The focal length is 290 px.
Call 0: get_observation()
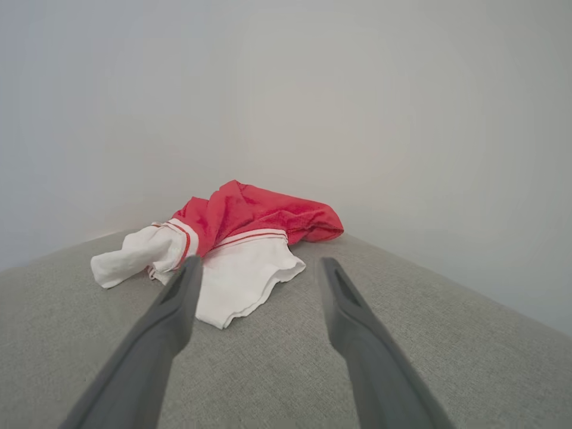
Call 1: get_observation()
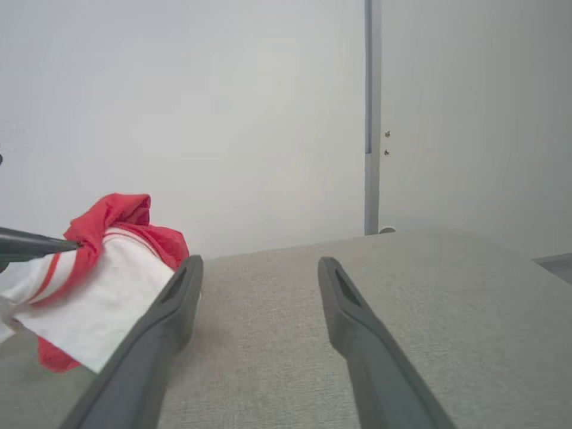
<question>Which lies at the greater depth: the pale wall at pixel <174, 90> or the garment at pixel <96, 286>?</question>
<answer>As for the pale wall at pixel <174, 90> and the garment at pixel <96, 286>, the farther away is the pale wall.</answer>
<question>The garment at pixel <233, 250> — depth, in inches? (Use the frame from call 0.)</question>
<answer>The camera is separated from the garment at pixel <233, 250> by 12.8 in.</answer>
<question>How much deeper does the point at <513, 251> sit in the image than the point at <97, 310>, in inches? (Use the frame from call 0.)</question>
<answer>Taking the point at <97, 310> as the reference, the point at <513, 251> is farther away by 5.1 in.</answer>
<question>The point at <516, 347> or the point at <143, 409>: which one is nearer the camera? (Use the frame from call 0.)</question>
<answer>Out of the point at <516, 347> and the point at <143, 409>, closest to the camera is the point at <143, 409>.</answer>
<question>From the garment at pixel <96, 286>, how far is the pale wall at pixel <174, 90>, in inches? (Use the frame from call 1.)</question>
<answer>Going straight from the garment at pixel <96, 286> to the pale wall at pixel <174, 90> covers 16.2 in.</answer>
